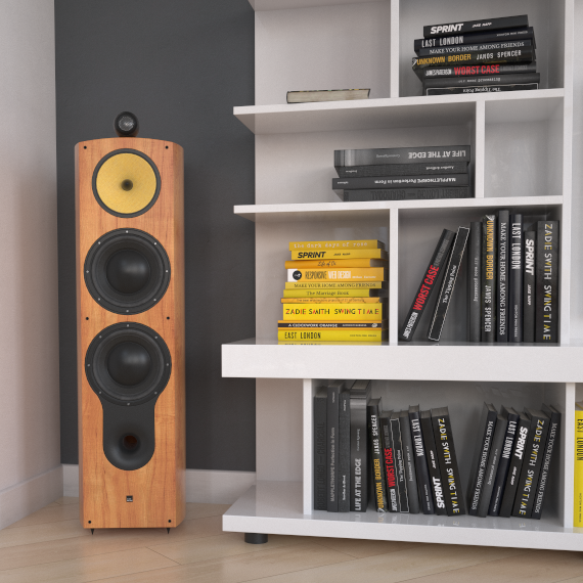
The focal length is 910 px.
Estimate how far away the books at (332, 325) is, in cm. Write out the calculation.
Edges: (277, 325), (387, 324)
Real size ≈ 29.8 cm
Size in pixels = √((387 − 277)² + (325 − 324)²) = 110 px
Depth = focal length × real size ÷ size in pixels = 910 × 29.8 ÷ 110 = 246.5 cm
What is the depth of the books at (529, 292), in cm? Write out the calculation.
Edges: (529, 226), (528, 343)
Real size ≈ 29.8 cm
Size in pixels = √((529 − 528)² + (343 − 226)²) = 117 px
Depth = focal length × real size ÷ size in pixels = 910 × 29.8 ÷ 117 = 231.8 cm
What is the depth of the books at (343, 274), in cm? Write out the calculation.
Edges: (286, 276), (387, 274)
Real size ≈ 27.3 cm
Size in pixels = √((387 − 286)² + (276 − 274)²) = 101 px
Depth = focal length × real size ÷ size in pixels = 910 × 27.3 ÷ 101 = 246.0 cm
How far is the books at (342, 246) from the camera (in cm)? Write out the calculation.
Edges: (288, 246), (384, 244)
Real size ≈ 26.1 cm
Size in pixels = √((384 − 288)² + (246 − 244)²) = 96 px
Depth = focal length × real size ÷ size in pixels = 910 × 26.1 ÷ 96 = 247.4 cm
